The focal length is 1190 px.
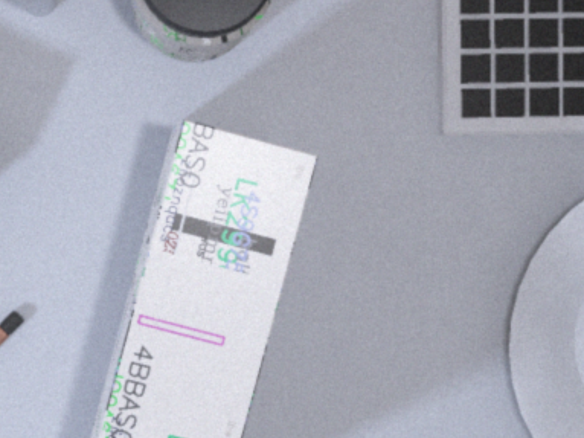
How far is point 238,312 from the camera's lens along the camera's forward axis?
1.665 feet

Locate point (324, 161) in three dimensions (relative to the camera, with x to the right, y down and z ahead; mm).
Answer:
(18, -33, 673)

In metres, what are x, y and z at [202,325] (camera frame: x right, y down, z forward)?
(-0.038, 0.045, 0.506)

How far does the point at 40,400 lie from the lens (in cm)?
66.0

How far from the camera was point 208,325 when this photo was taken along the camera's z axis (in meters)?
0.506

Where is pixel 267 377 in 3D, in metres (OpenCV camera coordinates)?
(-0.014, 0.089, 0.676)

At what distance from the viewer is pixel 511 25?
0.665 m

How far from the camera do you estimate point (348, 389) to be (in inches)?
26.85

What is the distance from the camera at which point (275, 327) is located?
675 mm

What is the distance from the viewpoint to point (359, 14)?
671mm

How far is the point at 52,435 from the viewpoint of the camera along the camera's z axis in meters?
0.662

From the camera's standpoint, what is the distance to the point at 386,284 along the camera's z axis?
2.235 feet
